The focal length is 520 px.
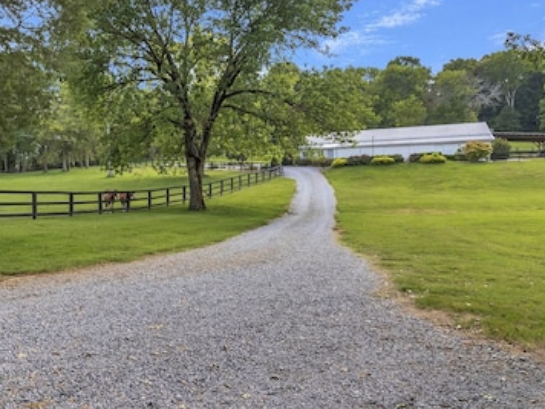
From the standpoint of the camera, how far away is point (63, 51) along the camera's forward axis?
1031cm

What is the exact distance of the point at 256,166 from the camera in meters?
58.9

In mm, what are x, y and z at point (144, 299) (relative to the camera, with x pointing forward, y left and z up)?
(6829, 1729, -1273)

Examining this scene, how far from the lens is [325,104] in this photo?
20.3 metres

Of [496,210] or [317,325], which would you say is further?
[496,210]

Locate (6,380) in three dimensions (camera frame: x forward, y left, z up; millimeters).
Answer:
(3902, 2098, -1391)

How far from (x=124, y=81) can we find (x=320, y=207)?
11048mm

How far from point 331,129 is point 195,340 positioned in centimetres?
1620

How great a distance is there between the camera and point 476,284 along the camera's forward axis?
850 centimetres

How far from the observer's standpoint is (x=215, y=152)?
965 inches

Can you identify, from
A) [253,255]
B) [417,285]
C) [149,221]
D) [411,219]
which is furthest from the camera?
[411,219]

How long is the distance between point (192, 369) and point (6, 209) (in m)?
22.5

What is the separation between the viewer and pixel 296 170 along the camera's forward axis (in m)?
56.1

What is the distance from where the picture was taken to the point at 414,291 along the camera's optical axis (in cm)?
788

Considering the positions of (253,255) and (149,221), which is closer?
(253,255)

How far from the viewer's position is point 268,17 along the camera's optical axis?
1809 centimetres

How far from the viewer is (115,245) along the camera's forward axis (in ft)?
37.8

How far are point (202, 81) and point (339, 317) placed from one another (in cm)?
1668

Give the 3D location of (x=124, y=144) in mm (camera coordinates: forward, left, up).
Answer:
(20656, 6111, 2470)

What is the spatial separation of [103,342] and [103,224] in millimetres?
10818

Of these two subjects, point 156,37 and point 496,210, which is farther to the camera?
point 496,210

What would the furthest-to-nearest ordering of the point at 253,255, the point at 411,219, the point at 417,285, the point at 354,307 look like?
the point at 411,219 → the point at 253,255 → the point at 417,285 → the point at 354,307

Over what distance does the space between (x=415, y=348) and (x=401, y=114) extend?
75.7 metres
